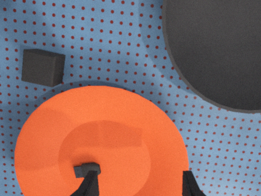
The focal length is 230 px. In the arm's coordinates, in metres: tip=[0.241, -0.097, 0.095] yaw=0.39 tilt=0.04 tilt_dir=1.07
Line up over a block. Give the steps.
Block: pixel (43, 67)
Spot straight below the gripper: (141, 140)
Gap right in the image ~ -0.086 m
Gap up in the image ~ 0.084 m
Image right, in the arm's axes = (cos(yaw), sin(yaw)) = (cos(0.39), sin(0.39)) = (0.925, 0.380)
Image up, in the arm's axes = (-sin(yaw), cos(yaw)) = (-0.380, 0.925)
Move = gap right * image right + gap up * image up = -0.086 * (0.925, 0.380) + 0.084 * (-0.380, 0.925) = (-0.111, 0.045) m
Goal = tip + move = (0.241, -0.097) + (-0.111, 0.045) = (0.130, -0.052) m
Distance to move = sqrt((-0.111)**2 + 0.045**2) = 0.120 m
Lined up before moving (within 0.02 m)? 0.120 >= 0.02, so no
